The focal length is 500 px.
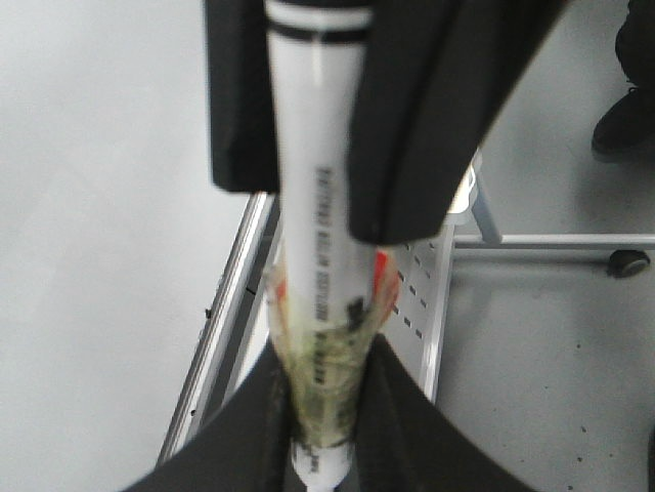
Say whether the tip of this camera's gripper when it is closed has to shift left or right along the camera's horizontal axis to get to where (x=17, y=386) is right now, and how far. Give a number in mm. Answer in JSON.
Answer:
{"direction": "left", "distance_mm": 118}

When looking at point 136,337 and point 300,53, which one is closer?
point 300,53

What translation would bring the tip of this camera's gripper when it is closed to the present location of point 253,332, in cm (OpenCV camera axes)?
(-4.8, 3.6, 21.2)

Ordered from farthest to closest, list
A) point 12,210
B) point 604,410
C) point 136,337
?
point 604,410 → point 136,337 → point 12,210

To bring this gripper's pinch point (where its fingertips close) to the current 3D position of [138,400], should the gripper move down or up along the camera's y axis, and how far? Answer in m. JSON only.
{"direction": "down", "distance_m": 0.050}

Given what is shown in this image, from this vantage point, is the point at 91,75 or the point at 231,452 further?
the point at 91,75

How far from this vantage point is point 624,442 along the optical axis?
84.8 centimetres

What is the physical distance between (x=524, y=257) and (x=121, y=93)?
985 mm

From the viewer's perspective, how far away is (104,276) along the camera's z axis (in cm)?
22.7

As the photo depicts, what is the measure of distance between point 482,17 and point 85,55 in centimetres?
21.3

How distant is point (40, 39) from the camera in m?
0.20

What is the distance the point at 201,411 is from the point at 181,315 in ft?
0.17

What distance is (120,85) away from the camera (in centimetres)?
23.6

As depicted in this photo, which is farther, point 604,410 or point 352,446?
point 604,410

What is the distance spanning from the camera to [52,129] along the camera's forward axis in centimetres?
20.8

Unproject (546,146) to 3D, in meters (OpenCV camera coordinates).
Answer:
(0.507, -0.185, 1.184)

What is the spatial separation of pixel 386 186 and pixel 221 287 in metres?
0.25

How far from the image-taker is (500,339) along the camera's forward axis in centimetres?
100.4

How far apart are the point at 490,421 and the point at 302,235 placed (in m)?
0.98

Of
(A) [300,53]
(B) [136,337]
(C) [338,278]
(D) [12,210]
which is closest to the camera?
(A) [300,53]

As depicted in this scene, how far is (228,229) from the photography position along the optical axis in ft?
0.99

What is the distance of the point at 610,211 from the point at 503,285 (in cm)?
26.2

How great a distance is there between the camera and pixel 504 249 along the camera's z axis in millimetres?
1096

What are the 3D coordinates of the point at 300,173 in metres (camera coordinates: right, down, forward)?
(-0.004, -0.007, 0.065)

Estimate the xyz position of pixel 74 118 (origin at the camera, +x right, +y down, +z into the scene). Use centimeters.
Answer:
(-10.8, -4.5, 21.6)

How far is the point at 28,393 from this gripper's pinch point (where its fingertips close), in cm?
14.5

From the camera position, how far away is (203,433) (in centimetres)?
7.3
